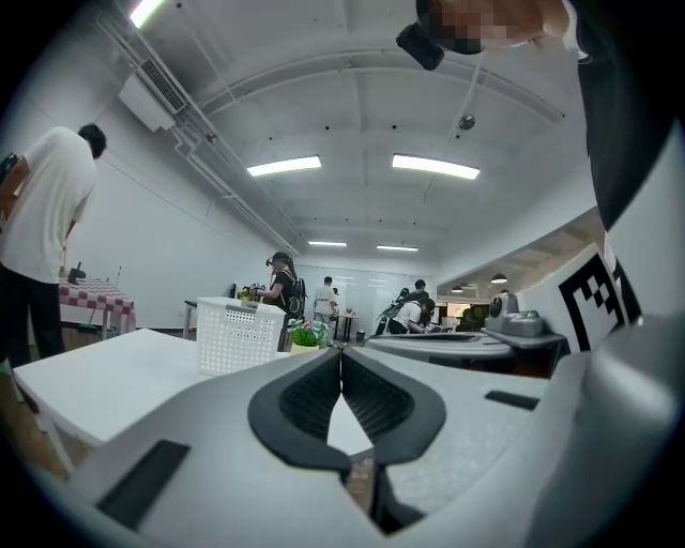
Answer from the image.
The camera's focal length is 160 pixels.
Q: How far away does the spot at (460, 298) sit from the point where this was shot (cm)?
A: 588.6 cm
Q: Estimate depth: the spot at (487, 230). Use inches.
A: 114.0 in
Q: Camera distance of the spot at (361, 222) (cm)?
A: 504.8 cm
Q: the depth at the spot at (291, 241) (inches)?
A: 228.1 in
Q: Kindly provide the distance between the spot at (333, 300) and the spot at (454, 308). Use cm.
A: 534.8 cm
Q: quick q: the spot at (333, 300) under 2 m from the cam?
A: No
